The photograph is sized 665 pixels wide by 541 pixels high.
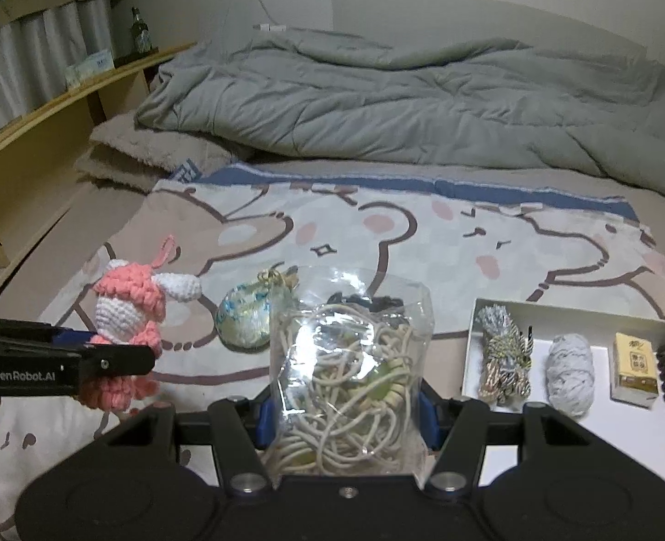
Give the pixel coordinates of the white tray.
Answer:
(620, 321)

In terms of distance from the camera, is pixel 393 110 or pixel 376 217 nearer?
pixel 376 217

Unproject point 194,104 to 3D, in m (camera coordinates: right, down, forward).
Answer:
(-0.319, -0.384, 0.676)

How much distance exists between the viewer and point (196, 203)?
0.603 m

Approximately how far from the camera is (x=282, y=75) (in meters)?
0.780

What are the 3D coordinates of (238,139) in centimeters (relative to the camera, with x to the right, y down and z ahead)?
(-21.8, -30.4, 73.3)

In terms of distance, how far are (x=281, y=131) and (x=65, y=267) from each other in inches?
21.57

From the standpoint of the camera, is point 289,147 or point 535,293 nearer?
point 535,293

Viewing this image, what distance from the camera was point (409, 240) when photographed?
1.521ft

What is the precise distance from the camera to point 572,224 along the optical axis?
1.466ft

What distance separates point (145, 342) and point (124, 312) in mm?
23

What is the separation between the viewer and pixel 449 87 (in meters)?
0.777

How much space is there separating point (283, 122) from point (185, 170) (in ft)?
0.781

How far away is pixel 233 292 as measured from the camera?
15.41 inches

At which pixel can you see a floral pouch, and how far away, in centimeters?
(243, 323), 34.9 centimeters

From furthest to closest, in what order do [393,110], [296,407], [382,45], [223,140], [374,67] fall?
[382,45] > [374,67] > [223,140] > [393,110] > [296,407]

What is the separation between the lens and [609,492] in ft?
0.121

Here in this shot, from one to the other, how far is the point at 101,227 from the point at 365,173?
0.595 metres

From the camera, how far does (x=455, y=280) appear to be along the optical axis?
0.402 m
